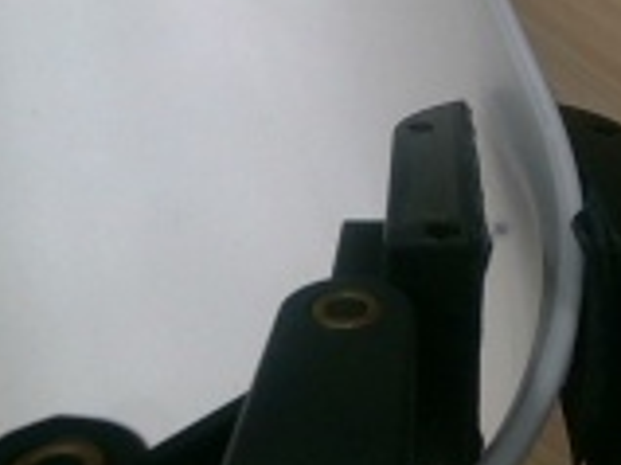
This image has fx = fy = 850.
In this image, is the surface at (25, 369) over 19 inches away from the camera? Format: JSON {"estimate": false}
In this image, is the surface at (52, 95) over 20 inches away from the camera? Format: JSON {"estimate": false}
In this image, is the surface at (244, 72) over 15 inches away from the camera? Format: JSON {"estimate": false}
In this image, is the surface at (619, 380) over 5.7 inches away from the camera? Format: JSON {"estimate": false}
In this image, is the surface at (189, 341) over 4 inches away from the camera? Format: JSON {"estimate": true}
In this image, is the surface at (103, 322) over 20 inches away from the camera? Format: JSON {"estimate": false}
